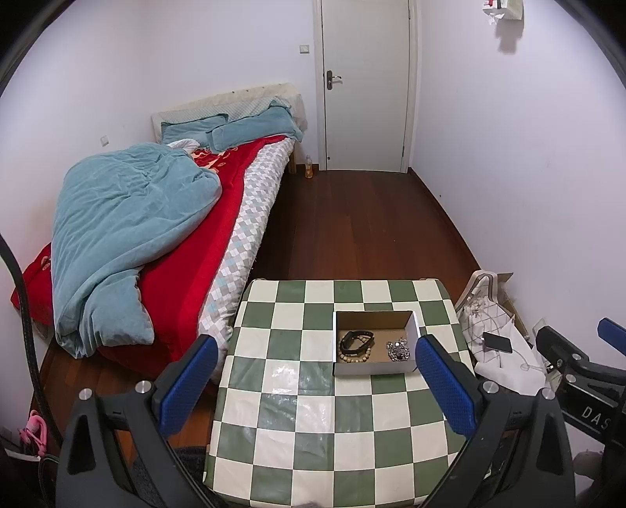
Of the surface at (330, 432) and the surface at (488, 118), which one is farther from the camera? Answer in a sentence.
Answer: Between the surface at (488, 118) and the surface at (330, 432), the object deeper in the scene is the surface at (488, 118).
Find which of the surface at (194, 265) and the surface at (152, 98) lies farther from the camera. Answer in a sentence.
Answer: In this photo, of the surface at (194, 265) and the surface at (152, 98), the more distant one is the surface at (152, 98).
Along the viewing direction, how far away is the surface at (333, 115)? Report lengths in feet. Answer in a sentence.
Answer: The z-distance from the camera to the surface at (333, 115) is 6.4 feet.
Looking at this photo, is the surface at (253, 82) farther from the camera than the surface at (465, 217)?
Answer: yes
